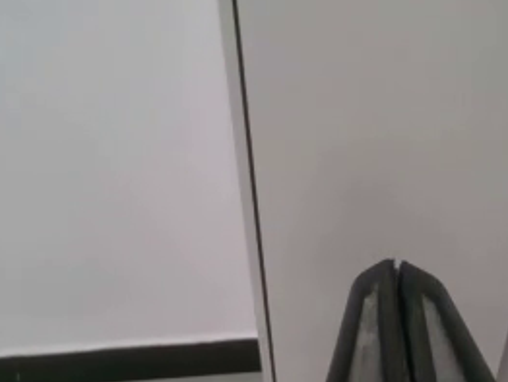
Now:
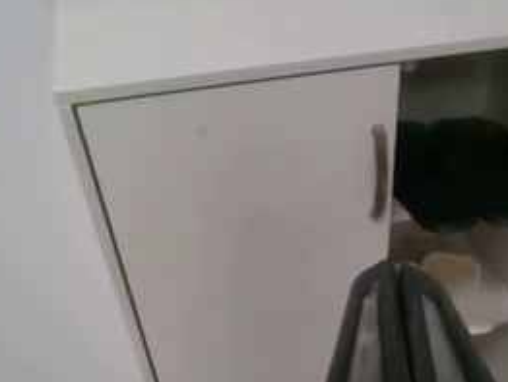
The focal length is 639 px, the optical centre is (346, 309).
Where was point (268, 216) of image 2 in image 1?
[435, 24]
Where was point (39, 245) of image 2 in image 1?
[158, 110]
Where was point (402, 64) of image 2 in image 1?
out of view
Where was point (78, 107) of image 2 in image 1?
out of view
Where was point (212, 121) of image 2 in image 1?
out of view
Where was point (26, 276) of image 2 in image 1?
[140, 146]
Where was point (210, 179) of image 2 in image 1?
out of view
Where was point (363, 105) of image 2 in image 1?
out of view
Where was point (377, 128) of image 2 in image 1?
out of view
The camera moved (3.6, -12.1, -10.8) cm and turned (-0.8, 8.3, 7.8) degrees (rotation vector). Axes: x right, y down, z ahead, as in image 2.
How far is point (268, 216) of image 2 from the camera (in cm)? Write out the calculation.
Match in image 1: (435, 24)
Lens distortion: small
Without the rotation = (435, 24) rotated by (0.8, -8.3, -7.8) degrees = (302, 12)
Parallax in y = 12 - 216 = -204 px
Pixels from centre = 12 - 309 = -297 px
Depth = (focal length * move down - pixels from centre * move ahead) / parallax = (639 * (-12.1) - (-297) * (-10.8)) / (-204) = (-7731.9 - 3207.6) / (-204) = -10939.5 / (-204) = 53.6 cm
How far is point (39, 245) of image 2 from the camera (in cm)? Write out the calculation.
Match in image 1: (158, 110)
Lens distortion: small
Without the rotation = (158, 110) rotated by (0.8, -8.3, -7.8) degrees = (23, 124)
Parallax in y = 124 - 245 = -121 px
Pixels from centre = 124 - 309 = -185 px
Depth = (focal length * move down - pixels from centre * move ahead) / parallax = (639 * (-12.1) - (-185) * (-10.8)) / (-121) = (-7731.9 - 1998) / (-121) = -9729.9 / (-121) = 80.4 cm
